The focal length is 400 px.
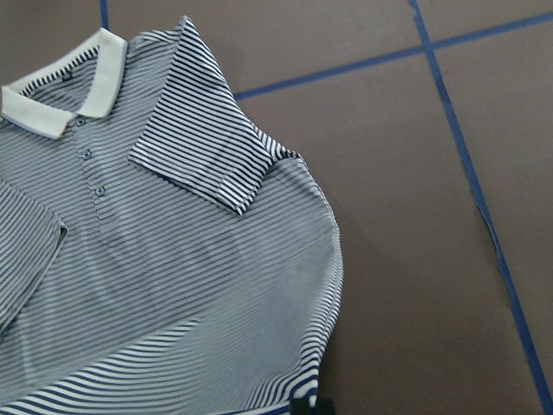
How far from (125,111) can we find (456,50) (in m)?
0.41

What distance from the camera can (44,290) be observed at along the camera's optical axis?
1.521ft

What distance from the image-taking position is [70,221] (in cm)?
47.8

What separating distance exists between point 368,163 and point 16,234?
16.88 inches

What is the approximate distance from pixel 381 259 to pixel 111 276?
0.30 m

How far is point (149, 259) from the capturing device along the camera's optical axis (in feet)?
1.48

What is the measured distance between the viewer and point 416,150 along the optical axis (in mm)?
443

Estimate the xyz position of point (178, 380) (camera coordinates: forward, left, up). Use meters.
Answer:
(0.318, 0.079, -0.139)

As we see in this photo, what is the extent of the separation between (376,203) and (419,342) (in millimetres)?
147

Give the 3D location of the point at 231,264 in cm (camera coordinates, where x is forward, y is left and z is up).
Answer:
(43.9, 5.1, -6.4)

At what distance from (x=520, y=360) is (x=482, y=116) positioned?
0.831ft

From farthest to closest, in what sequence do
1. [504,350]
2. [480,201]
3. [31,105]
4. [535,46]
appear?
[31,105] > [535,46] > [480,201] > [504,350]

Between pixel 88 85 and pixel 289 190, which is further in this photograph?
pixel 88 85

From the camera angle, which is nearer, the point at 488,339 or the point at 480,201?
the point at 488,339

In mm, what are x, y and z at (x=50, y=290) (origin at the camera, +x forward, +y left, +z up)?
(462, 263, -98)

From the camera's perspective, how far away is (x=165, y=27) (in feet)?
1.75

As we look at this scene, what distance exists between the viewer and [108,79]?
516 millimetres

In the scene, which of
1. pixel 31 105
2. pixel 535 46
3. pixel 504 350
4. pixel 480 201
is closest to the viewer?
pixel 504 350

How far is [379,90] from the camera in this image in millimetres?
467

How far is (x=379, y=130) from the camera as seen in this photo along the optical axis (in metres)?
0.46

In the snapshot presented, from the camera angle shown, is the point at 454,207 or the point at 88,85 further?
the point at 88,85

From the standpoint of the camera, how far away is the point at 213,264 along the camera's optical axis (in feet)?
1.45

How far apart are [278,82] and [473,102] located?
0.23 m
